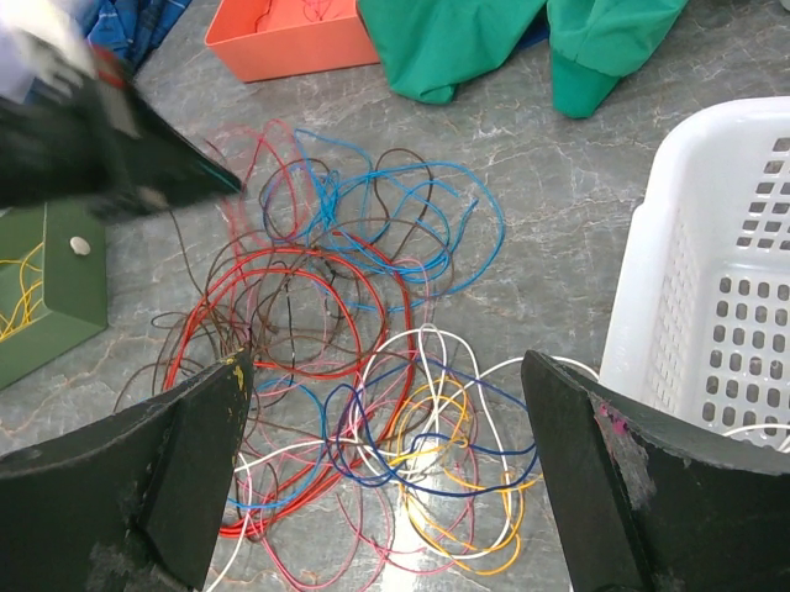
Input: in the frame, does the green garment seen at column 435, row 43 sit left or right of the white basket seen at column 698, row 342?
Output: left
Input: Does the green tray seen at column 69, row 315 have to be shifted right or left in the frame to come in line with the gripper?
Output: right
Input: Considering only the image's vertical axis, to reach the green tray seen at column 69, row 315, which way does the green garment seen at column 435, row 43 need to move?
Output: down
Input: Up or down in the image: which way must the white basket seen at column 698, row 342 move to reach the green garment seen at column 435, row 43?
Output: up
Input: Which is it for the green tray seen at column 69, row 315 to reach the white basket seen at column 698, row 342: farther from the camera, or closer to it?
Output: closer
